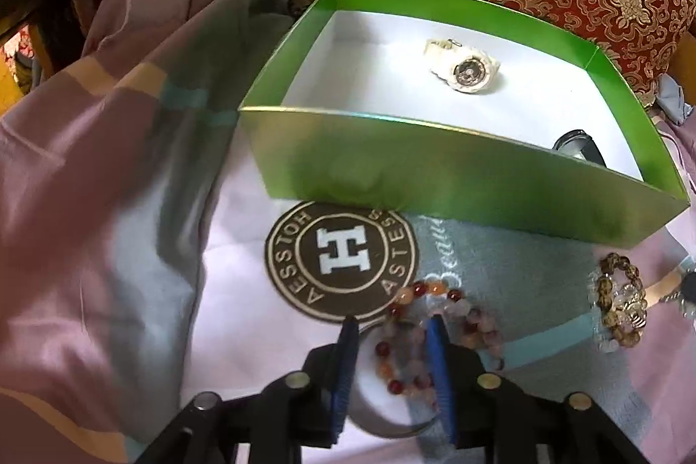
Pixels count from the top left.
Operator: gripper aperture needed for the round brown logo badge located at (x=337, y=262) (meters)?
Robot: Roughly 0.080 m.
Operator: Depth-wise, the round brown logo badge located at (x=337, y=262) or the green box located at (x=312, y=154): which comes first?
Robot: The green box.
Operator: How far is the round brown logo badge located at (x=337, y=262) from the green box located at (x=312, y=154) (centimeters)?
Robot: Roughly 5.7 cm.
